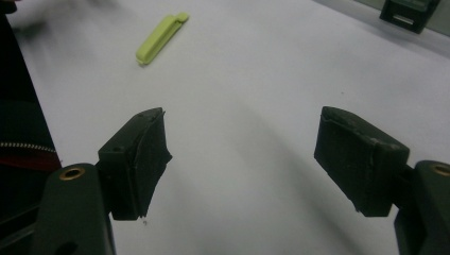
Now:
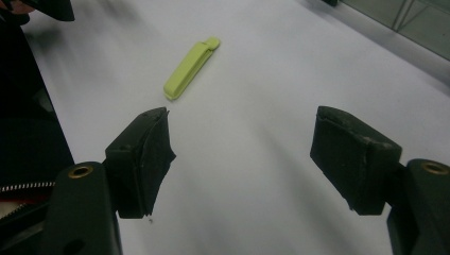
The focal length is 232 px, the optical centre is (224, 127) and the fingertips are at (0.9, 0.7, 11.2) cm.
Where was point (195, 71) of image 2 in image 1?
[165, 40]
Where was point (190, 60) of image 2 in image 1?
[160, 28]
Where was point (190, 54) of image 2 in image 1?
[160, 24]
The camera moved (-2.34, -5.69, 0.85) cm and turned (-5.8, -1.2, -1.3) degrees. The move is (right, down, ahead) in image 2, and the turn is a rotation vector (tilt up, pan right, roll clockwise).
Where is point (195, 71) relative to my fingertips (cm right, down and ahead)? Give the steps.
Same point in image 1: (165, 40)
Lens distortion: small
With the camera's turn undone = (165, 40) rotated by (5.8, 1.2, 1.3) degrees = (170, 11)
Shift in y = 11 - 71 = -60 px
Pixels from centre = 11 - 127 = -116 px
Depth = (focal length · move down - pixels from centre · move ahead) / shift = (232 · (-5.69) - (-116) · 0.85) / (-60) = (-1320.08 - (-98.6)) / (-60) = -1221.48 / (-60) = 20.4 cm
Right of the camera = (x - centre x) · depth / focal length = (195 - 224) · 20.4 / 232 = -2.5 cm
Down from the camera = (y - centre y) · depth / focal length = (71 - 127) · 20.4 / 232 = -4.9 cm
From the fingertips = (right, down, depth) - fingertips = (-2.5, -4.9, 20.4) - (0.9, 0.7, 11.2) = (-3.4, -5.6, 9.2) cm
Between the fingers? no
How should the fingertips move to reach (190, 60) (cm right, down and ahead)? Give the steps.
Same point in image 1: (160, 28)
Lens distortion: small
With the camera's turn undone = (160, 28) rotated by (5.8, 1.2, 1.3) degrees = (165, -2)
Shift in y = -2 - 60 = -62 px
Pixels from centre = -2 - 127 = -129 px
Depth = (focal length · move down - pixels from centre · move ahead) / shift = (232 · (-5.69) - (-129) · 0.85) / (-62) = (-1320.08 - (-109.65)) / (-62) = -1210.43 / (-62) = 19.5 cm
Right of the camera = (x - centre x) · depth / focal length = (190 - 224) · 19.5 / 232 = -2.9 cm
Down from the camera = (y - centre y) · depth / focal length = (60 - 127) · 19.5 / 232 = -5.6 cm
From the fingertips = (right, down, depth) - fingertips = (-2.9, -5.6, 19.5) - (0.9, 0.7, 11.2) = (-3.8, -6.3, 8.3) cm
Between the fingers? no
